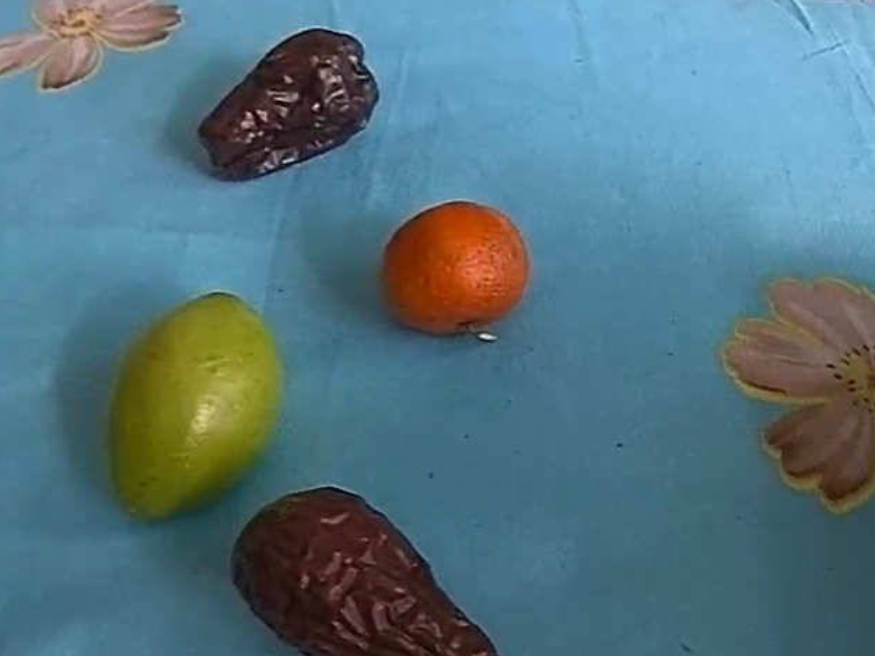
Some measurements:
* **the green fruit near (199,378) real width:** 0.036m
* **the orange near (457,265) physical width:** 0.034m
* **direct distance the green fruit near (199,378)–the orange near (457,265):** 0.063m
